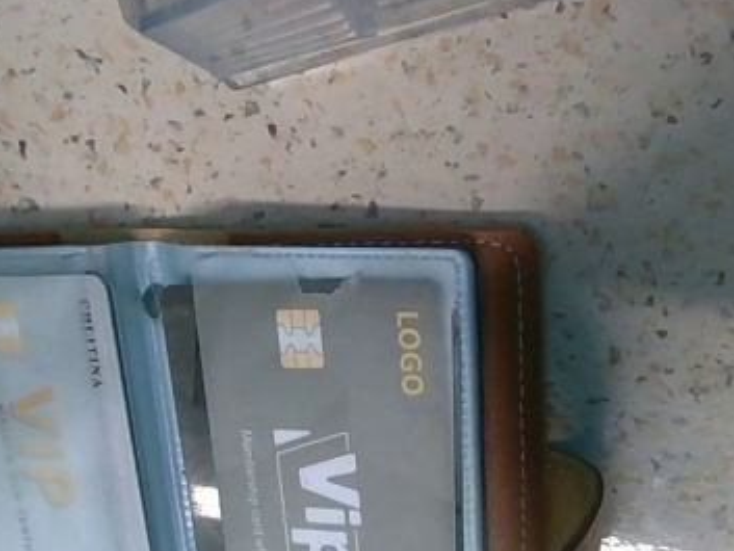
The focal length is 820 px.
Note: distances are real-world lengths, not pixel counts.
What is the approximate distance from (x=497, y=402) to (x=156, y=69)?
0.298 ft

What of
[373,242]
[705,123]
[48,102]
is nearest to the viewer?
[705,123]

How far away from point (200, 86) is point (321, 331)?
0.053m

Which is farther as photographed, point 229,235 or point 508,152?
point 229,235

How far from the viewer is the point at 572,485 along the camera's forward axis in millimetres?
143

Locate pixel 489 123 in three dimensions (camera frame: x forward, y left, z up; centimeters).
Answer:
(13.9, -2.1, 2.6)

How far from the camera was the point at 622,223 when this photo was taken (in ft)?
0.434

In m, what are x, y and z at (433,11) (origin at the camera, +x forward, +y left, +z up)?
(0.136, -0.011, 0.043)

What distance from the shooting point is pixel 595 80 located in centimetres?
13.0

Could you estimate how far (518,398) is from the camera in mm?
139

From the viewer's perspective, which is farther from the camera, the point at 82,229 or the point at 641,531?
the point at 82,229

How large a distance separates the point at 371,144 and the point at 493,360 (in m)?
0.044

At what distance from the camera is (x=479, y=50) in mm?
137

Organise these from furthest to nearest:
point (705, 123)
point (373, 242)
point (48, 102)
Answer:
point (48, 102) > point (373, 242) > point (705, 123)

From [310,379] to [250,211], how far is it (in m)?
0.036

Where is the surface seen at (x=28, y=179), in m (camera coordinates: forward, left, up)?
(0.181, 0.071, 0.020)

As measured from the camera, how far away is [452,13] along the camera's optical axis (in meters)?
0.136

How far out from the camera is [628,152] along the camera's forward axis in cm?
13.0

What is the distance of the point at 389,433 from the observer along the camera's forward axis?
145 mm

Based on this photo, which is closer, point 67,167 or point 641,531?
point 641,531

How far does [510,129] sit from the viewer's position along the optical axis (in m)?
0.137

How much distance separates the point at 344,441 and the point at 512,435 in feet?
0.102

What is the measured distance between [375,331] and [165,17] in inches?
2.42
